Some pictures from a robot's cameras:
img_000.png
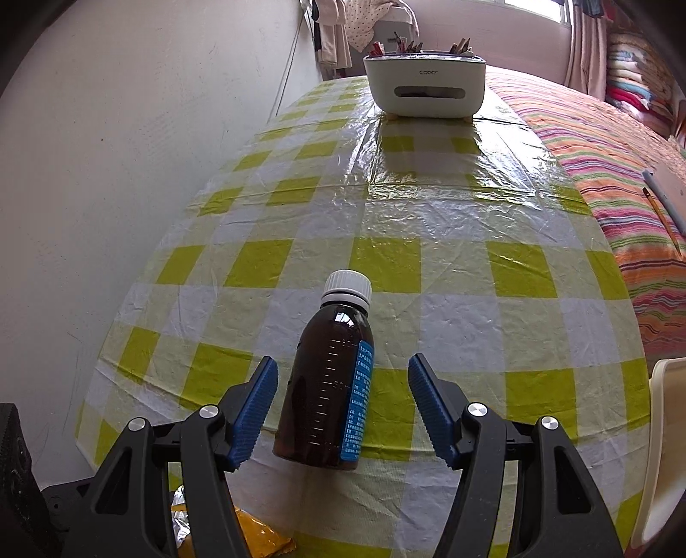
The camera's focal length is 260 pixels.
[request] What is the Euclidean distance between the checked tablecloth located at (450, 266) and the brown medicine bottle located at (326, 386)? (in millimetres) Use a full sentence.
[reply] Going straight from the checked tablecloth located at (450, 266) to the brown medicine bottle located at (326, 386) covers 132 mm.
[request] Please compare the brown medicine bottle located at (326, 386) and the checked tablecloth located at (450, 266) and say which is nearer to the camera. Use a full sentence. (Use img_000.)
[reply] The brown medicine bottle located at (326, 386) and the checked tablecloth located at (450, 266) differ in depth, and the closer of them is the brown medicine bottle.
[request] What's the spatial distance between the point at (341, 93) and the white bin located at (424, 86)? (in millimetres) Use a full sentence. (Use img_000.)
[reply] The 3D distance between the point at (341, 93) and the white bin located at (424, 86) comes to 364 mm.
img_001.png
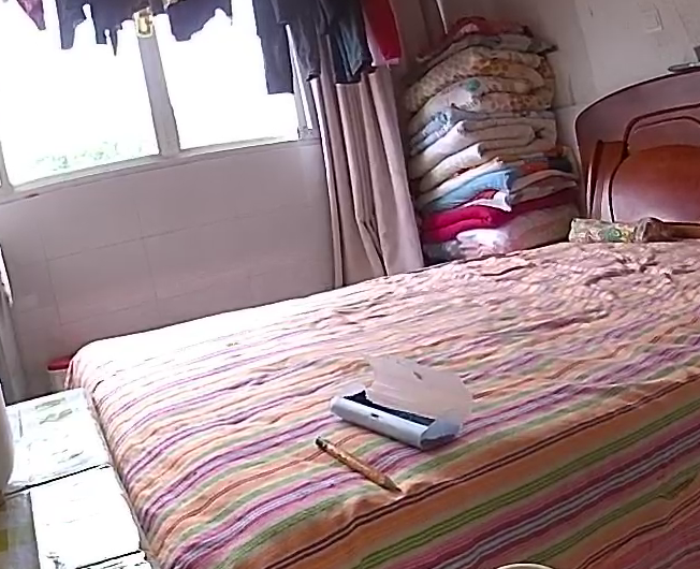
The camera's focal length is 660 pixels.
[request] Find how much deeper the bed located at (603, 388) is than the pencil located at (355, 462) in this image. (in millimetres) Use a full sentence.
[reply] The range offset of the bed located at (603, 388) beyond the pencil located at (355, 462) is 124 mm.
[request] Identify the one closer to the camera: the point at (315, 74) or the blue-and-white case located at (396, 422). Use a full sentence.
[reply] Weighing the point at (315, 74) against the blue-and-white case located at (396, 422) for camera distance, the nearer is the blue-and-white case located at (396, 422).
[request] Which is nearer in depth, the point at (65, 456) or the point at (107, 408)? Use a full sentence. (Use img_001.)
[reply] The nearer to the camera, of the point at (65, 456) and the point at (107, 408), is the point at (65, 456).
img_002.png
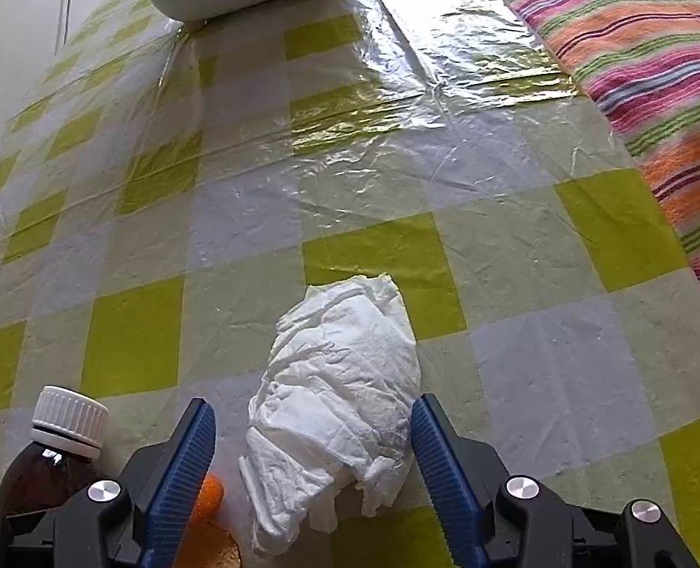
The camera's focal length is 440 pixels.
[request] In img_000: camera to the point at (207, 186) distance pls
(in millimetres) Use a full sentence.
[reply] The depth of the point at (207, 186) is 366 mm.
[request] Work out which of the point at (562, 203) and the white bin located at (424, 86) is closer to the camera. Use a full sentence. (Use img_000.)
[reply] Comparing the point at (562, 203) with the white bin located at (424, 86), the nearer to the camera is the point at (562, 203).
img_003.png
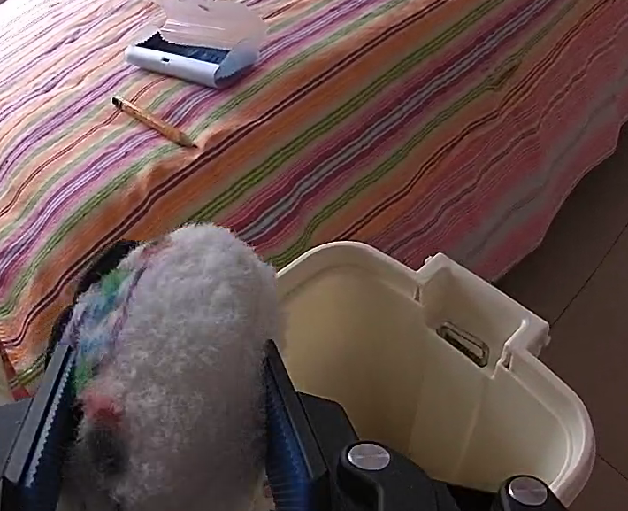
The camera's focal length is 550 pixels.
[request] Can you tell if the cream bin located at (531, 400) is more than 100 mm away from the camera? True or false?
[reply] True
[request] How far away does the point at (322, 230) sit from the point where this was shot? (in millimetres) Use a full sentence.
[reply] The point at (322, 230) is at a depth of 448 mm.
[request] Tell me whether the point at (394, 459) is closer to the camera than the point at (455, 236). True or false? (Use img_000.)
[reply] True
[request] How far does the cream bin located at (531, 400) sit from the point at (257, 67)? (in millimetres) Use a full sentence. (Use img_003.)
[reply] Going straight from the point at (257, 67) to the cream bin located at (531, 400) covers 348 mm.
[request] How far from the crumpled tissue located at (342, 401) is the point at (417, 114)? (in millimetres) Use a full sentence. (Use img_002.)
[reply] The point at (417, 114) and the crumpled tissue located at (342, 401) are 161 mm apart.
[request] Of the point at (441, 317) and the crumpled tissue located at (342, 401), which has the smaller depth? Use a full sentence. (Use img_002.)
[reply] Depth-wise, of the point at (441, 317) and the crumpled tissue located at (342, 401), the nearer is the crumpled tissue located at (342, 401).
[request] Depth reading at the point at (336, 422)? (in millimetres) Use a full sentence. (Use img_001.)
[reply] The camera is separated from the point at (336, 422) by 681 mm.
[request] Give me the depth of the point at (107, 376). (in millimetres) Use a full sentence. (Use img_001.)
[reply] The z-distance from the camera to the point at (107, 376) is 1243 mm.
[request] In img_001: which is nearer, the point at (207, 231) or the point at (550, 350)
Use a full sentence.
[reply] Between the point at (207, 231) and the point at (550, 350), the one more in the foreground is the point at (550, 350).
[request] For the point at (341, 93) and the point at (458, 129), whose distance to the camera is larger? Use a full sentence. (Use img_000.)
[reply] Out of the point at (341, 93) and the point at (458, 129), the one further from the camera is the point at (341, 93).
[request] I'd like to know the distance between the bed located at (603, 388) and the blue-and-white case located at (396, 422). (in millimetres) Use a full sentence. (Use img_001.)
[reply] From the bed located at (603, 388) to the blue-and-white case located at (396, 422) it is 255 mm.
